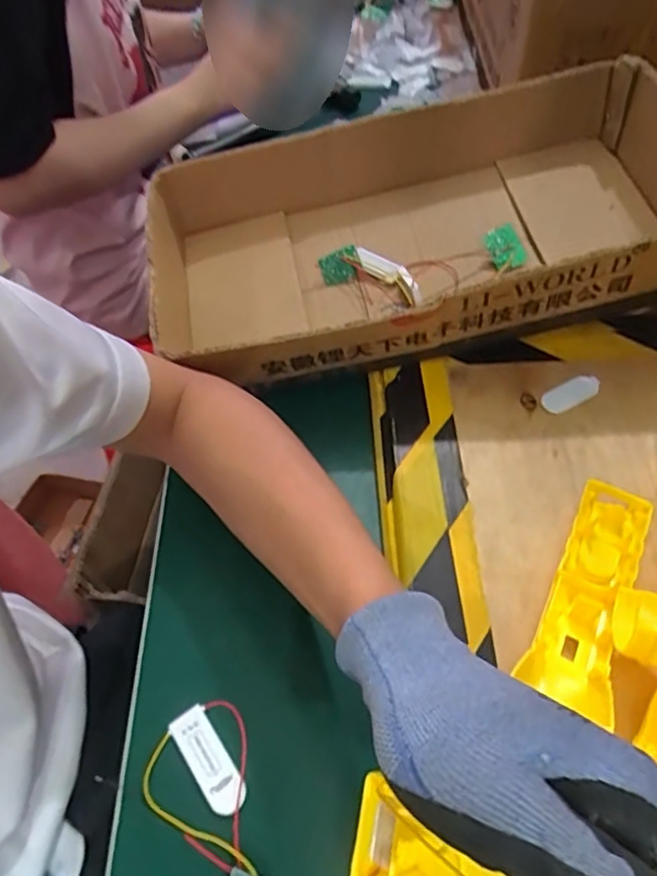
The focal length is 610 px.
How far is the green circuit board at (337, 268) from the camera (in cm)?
52.9
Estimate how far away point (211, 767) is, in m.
0.33
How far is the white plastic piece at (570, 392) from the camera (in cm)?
45.9
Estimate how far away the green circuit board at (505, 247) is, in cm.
50.4
